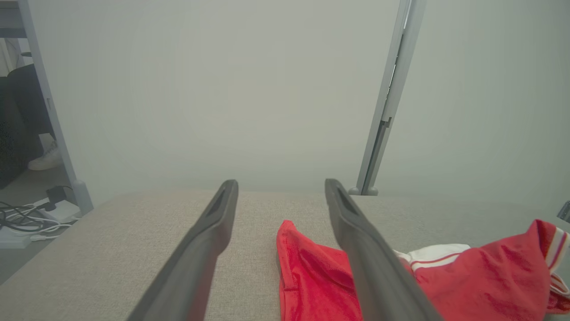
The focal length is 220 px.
Operator: Report the depth value at pixel x=433, y=156. I need it in cm. No need to be exact.
Robot: 79 centimetres
Operator: Which of these two is further from the camera: pixel x=108, y=259, pixel x=353, y=162?
Robot: Pixel x=353, y=162
Operator: Need the farther of pixel x=333, y=134 and pixel x=214, y=223 from the camera.
Robot: Pixel x=333, y=134
Operator: How far is pixel x=353, y=162 to pixel x=433, y=156? I need it in cm. No need to be exact.
Robot: 30 centimetres
Operator: Which one is farther, camera-wise: pixel x=51, y=224 or pixel x=483, y=69?
Robot: Pixel x=51, y=224
Operator: Measure pixel x=333, y=134 to pixel x=483, y=69, straight line. I need it in cm. No need to be exact.
Robot: 51 centimetres
